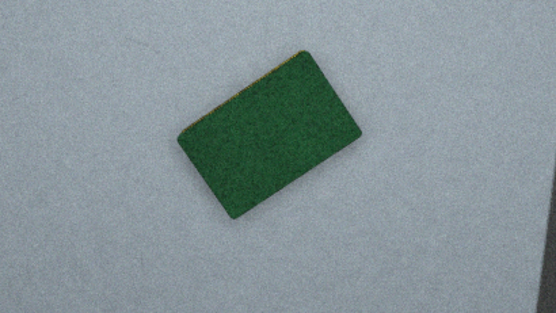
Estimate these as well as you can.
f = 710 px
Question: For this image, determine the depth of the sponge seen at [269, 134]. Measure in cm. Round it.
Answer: 41 centimetres

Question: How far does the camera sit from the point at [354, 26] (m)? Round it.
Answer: 0.43 metres

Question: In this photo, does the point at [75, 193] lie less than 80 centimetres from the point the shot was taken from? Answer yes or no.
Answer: yes

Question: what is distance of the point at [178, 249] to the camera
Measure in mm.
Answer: 448 millimetres

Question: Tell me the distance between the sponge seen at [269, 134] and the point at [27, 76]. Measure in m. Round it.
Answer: 0.15 metres

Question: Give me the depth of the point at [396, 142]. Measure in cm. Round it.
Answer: 44 centimetres

